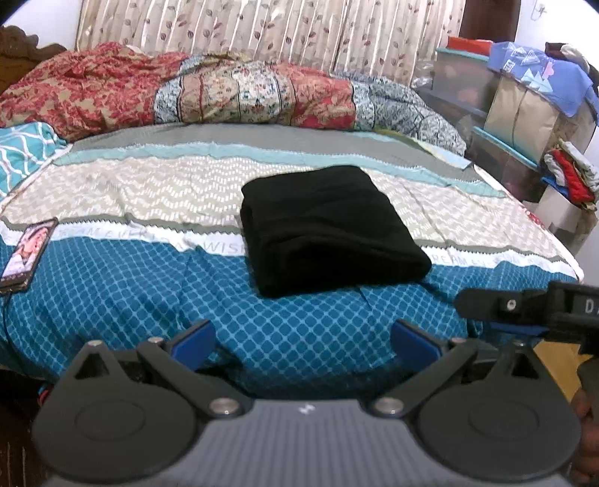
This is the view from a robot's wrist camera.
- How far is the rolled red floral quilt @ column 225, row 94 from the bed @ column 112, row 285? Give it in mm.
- ~679 millimeters
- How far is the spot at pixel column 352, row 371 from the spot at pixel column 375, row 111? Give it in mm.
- ~878 millimeters
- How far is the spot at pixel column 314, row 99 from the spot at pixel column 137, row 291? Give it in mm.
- ~763 millimeters
